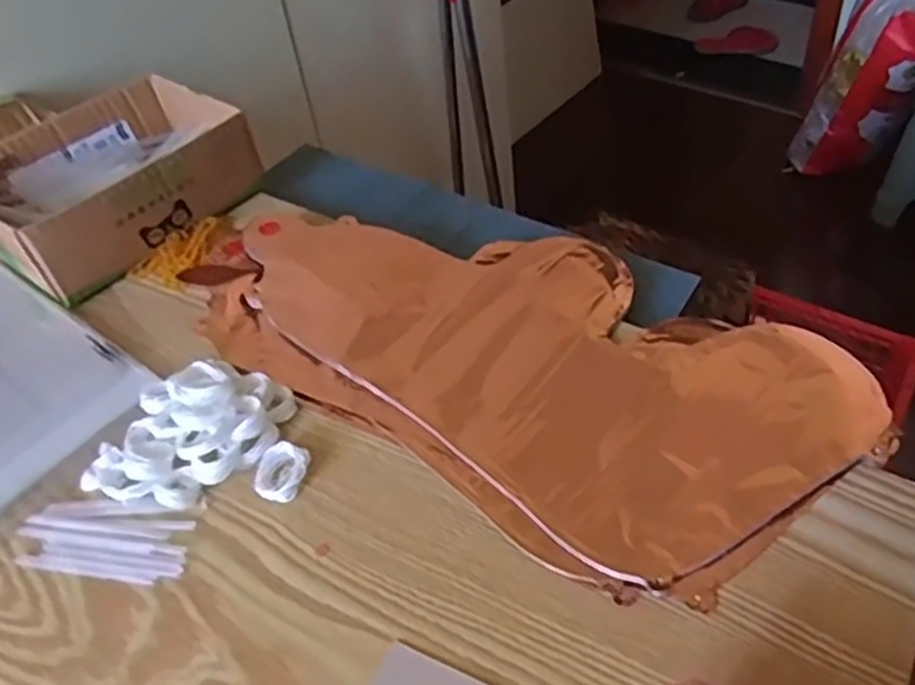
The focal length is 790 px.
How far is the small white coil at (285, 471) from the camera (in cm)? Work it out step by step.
Opposite edges: (292, 443), (268, 500)
Actual span: about 3.5 cm
Span in pixels = sqrt((292 - 268)^2 + (500 - 443)^2) = 62 px
Distance = focal length * actual span / span in pixels = 790 * 3.5 / 62 = 44.6 cm
